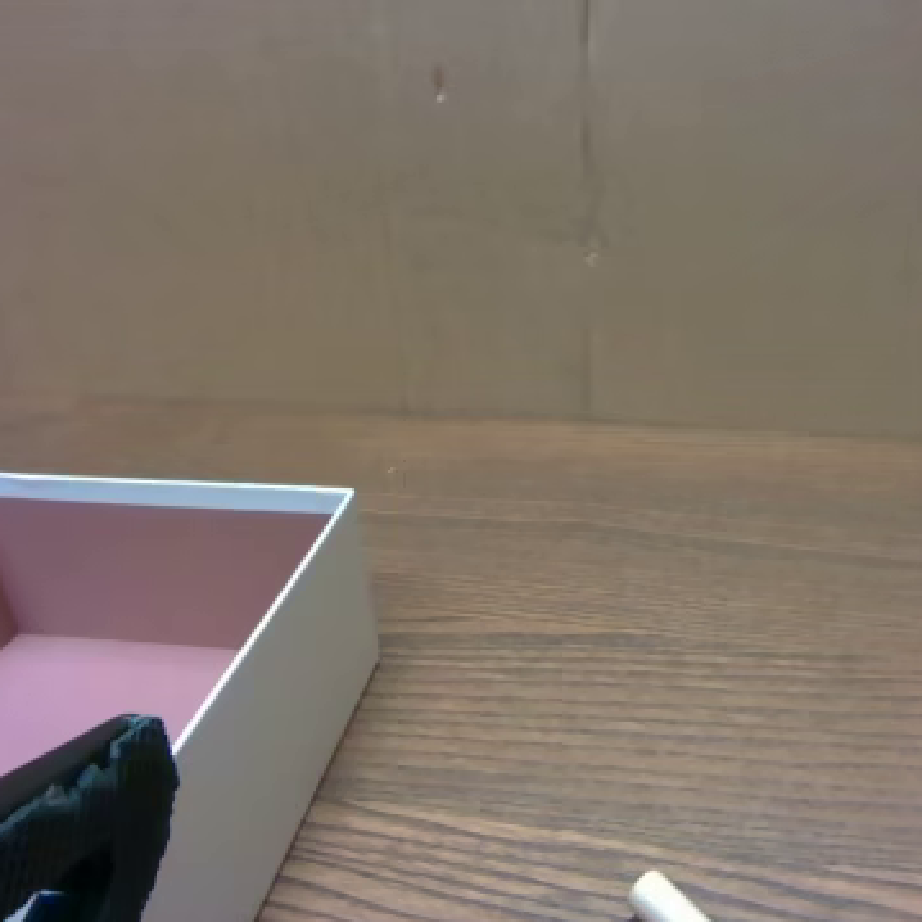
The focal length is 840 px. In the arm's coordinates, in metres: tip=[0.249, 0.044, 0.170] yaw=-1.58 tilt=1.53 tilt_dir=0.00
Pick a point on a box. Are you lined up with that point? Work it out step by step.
Box: at (39, 604)
Going straight down, the gripper lands: below the image
Gap right in the image ≈ -0.258 m
Gap up in the image ≈ 0.257 m
Image right, in the arm's axes = (cos(yaw), sin(yaw)) = (cos(-1.58), sin(-1.58)) = (-0.009, -1.000)
Image up, in the arm's axes = (-sin(yaw), cos(yaw)) = (1.000, -0.009)
Move = gap right * image right + gap up * image up = -0.258 * (-0.009, -1.000) + 0.257 * (1.000, -0.009) = (0.259, 0.256) m
Goal = tip + move = (0.249, 0.044) + (0.259, 0.256) = (0.508, 0.300) m
Distance to move = sqrt(0.259^2 + 0.256^2) = 0.364 m
Lined up (within 0.02 m)? 0.364 >= 0.02, so no
